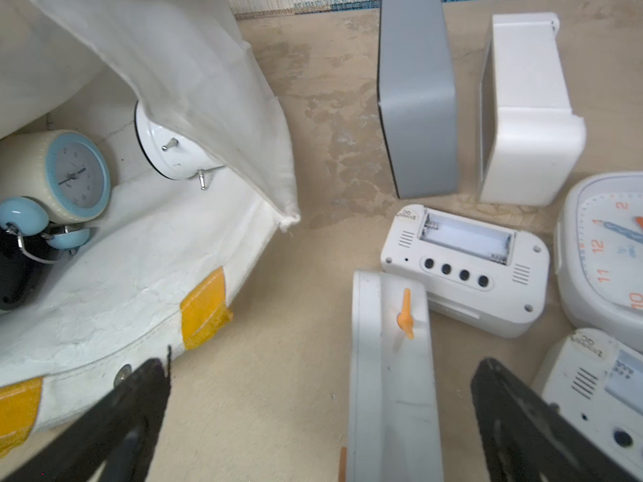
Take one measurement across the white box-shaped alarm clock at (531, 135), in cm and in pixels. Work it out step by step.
Real span ≈ 13.7 cm
Edge pixels: (531, 13), (531, 205)
Apparent span = 205 − 13 = 192 px
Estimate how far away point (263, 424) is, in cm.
19.3
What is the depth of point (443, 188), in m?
0.23
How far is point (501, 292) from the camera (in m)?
0.17
